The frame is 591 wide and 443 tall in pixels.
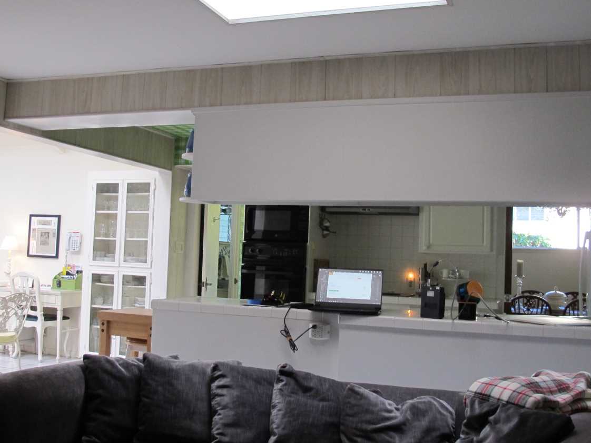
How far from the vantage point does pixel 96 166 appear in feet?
26.8

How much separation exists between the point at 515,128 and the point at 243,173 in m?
1.70

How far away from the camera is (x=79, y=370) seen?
3.15 metres

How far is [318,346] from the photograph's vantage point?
4296mm

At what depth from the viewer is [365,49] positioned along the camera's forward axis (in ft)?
13.7

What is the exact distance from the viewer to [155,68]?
4.74 meters

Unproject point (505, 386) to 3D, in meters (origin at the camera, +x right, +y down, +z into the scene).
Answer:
(0.75, 0.59, 2.49)

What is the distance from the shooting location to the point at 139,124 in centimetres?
523

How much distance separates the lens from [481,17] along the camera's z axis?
3.58 m

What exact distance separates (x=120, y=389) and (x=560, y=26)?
9.52 feet

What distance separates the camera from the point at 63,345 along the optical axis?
8054mm

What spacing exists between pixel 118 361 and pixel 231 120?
6.45ft

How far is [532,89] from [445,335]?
1.51m

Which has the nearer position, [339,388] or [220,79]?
[339,388]

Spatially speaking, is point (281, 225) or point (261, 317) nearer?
point (261, 317)

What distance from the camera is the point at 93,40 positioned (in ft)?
13.5

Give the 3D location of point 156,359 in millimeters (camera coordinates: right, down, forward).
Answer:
(-647, 642, 3136)

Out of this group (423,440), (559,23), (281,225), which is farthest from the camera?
(281,225)

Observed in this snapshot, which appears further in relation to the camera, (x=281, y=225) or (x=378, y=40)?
(x=281, y=225)

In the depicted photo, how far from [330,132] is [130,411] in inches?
84.7

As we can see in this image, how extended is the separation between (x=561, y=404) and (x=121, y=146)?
17.4ft

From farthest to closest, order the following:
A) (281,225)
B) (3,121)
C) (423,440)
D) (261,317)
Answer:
(281,225) → (3,121) → (261,317) → (423,440)

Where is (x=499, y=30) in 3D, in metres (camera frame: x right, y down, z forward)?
(1.10, -1.04, 3.78)
